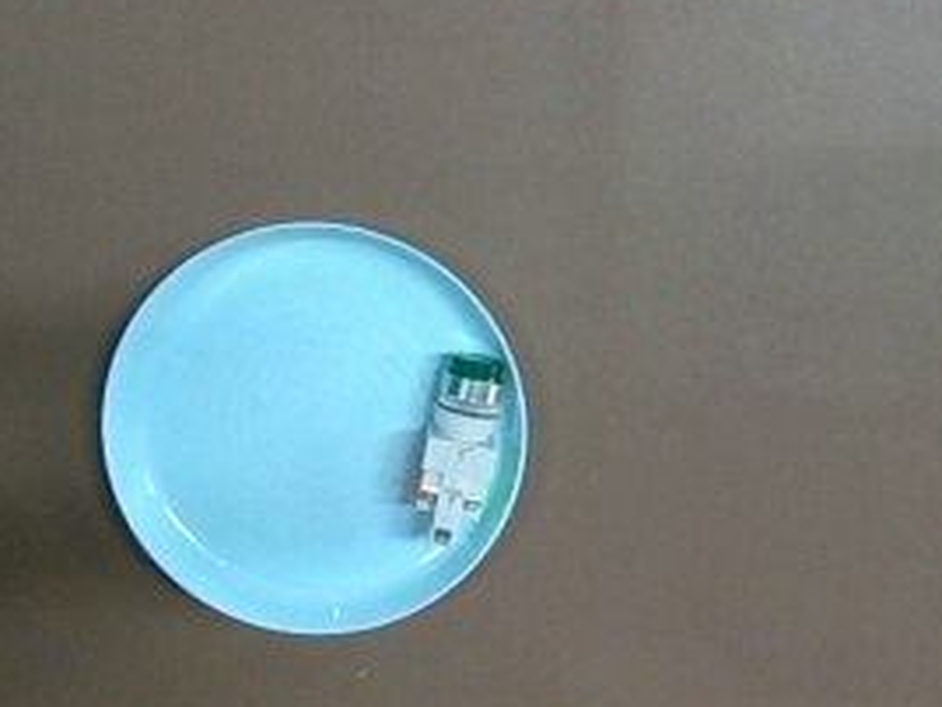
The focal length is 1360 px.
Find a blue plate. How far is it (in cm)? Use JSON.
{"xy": [267, 397], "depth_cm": 60.1}
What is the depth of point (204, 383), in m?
0.599
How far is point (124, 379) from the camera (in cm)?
59.1
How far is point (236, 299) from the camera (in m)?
0.594
